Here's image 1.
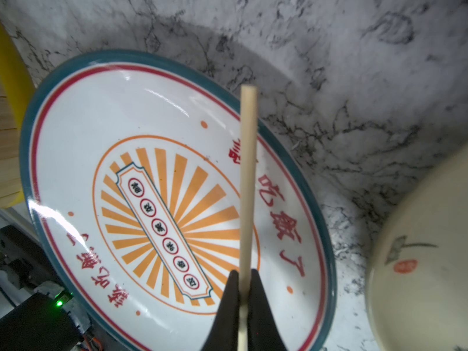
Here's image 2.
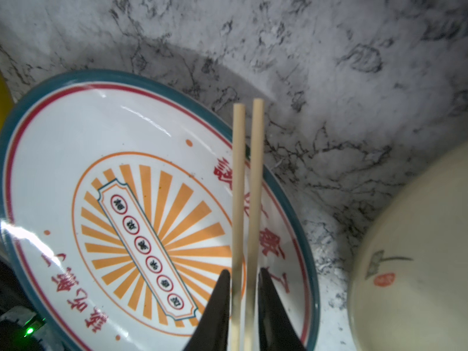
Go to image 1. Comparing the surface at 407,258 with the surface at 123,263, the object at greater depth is the surface at 123,263.
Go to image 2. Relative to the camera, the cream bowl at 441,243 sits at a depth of 81 millimetres.
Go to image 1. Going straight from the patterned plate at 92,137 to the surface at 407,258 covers 172 millimetres.
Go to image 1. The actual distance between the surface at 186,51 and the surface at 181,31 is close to 8 millimetres.
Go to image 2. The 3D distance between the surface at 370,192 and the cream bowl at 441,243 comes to 34 millimetres.
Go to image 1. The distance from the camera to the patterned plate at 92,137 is 119 millimetres.
